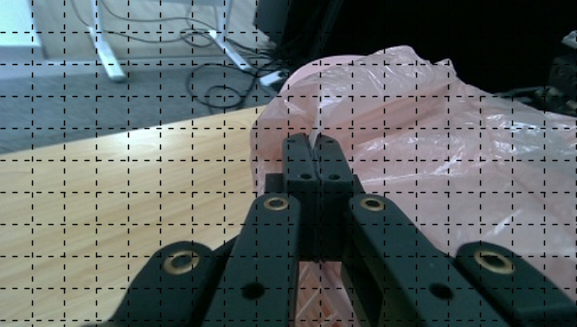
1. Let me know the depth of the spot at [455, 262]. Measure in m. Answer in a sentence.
The estimated depth of the spot at [455, 262] from the camera is 0.061 m.
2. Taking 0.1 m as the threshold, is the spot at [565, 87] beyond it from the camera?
Yes.
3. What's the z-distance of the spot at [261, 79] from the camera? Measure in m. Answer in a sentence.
The camera's distance to the spot at [261, 79] comes out to 1.827 m.
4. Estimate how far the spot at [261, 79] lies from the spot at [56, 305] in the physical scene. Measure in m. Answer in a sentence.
Between the spot at [56, 305] and the spot at [261, 79], the distance is 1.687 m.
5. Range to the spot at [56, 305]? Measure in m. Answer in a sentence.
Seen from the camera, the spot at [56, 305] lies at a depth of 0.270 m.
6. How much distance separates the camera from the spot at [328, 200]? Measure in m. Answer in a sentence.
Judging by eye, the spot at [328, 200] is 0.087 m from the camera.
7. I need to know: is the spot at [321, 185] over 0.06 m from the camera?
Yes.
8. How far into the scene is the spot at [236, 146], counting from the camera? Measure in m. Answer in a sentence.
The z-distance from the camera to the spot at [236, 146] is 0.493 m.
